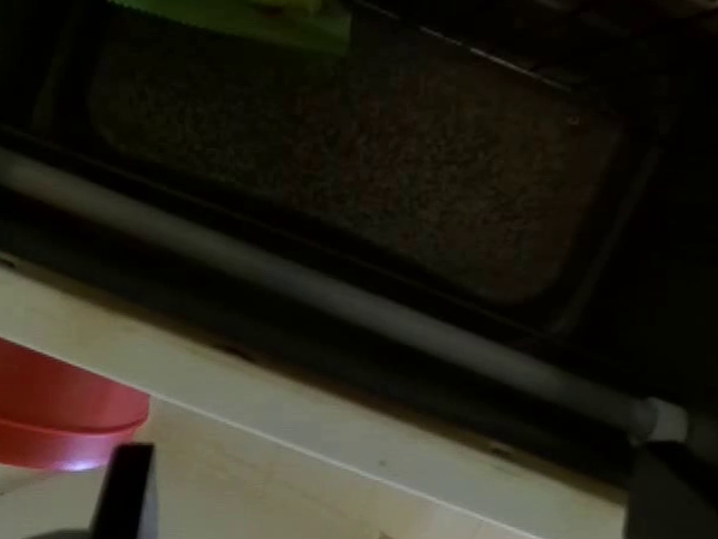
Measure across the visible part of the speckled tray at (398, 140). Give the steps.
Actual size: about 22.9 cm
Edges: (110, 27), (584, 218)
Size in the image = sqrt((584 - 110)^2 + (218 - 27)^2) = 511 px
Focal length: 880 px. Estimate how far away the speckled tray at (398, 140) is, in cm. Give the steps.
Distance = focal length * actual size / size in the image = 880 * 22.9 / 511 = 39.4 cm
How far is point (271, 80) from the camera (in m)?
0.392
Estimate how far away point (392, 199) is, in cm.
40.4
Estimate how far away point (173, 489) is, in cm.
87.3
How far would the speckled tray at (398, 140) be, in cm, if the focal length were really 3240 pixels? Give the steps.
Distance = focal length * actual size / size in the image = 3240 * 22.9 / 511 = 145.2 cm
